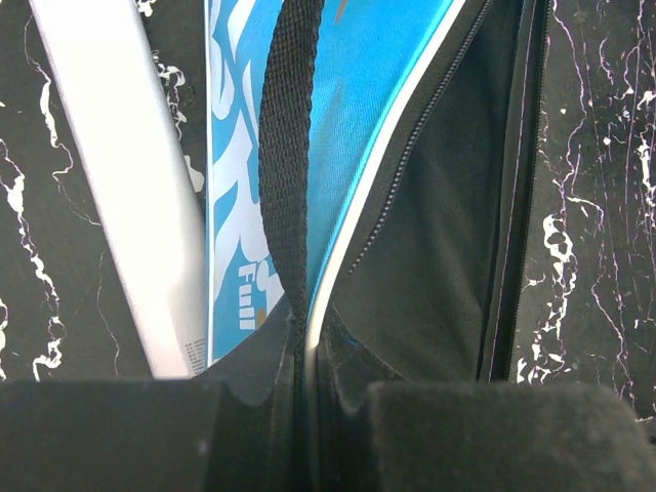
In camera coordinates, the spot at x=90, y=276 has a depth of thirty-four centimetres.
Behind the spot at x=391, y=54, at a greater camera distance, sits the spot at x=561, y=35, by twenty-six centimetres.
The range from the camera to the spot at x=108, y=151 is twenty-nine centimetres.
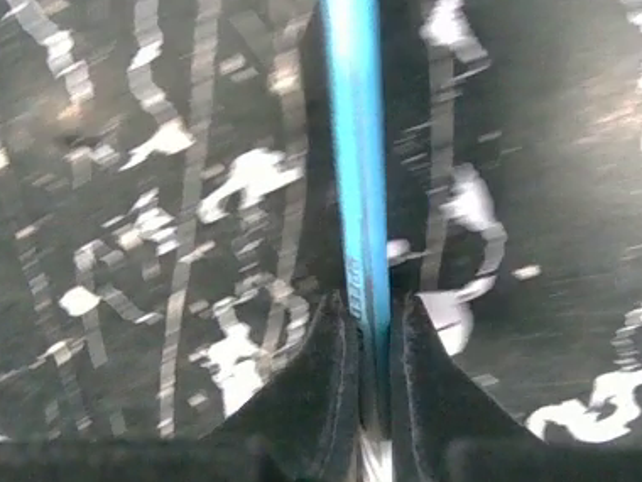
In camera coordinates, the spot at x=436, y=161 has a depth of fourteen centimetres.
Behind the spot at x=232, y=147, at a greater camera distance, sits the spot at x=61, y=388, by four centimetres.
The range from the camera to the spot at x=56, y=212 is sixteen centimetres.
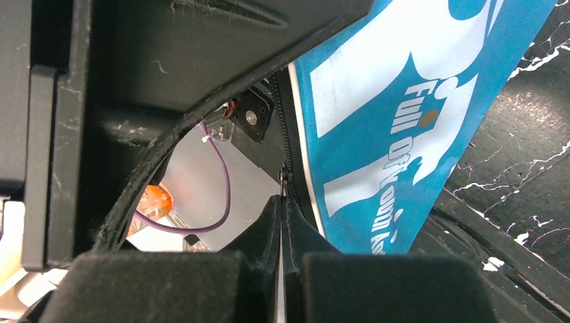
In camera coordinates, the spot at x=557, y=57 has a depth of eighteen centimetres.
Behind the spot at x=37, y=159, at a greater camera distance, sits the spot at x=517, y=122, by fourteen centimetres.
The range from the camera to the spot at x=126, y=121 is eight centimetres.
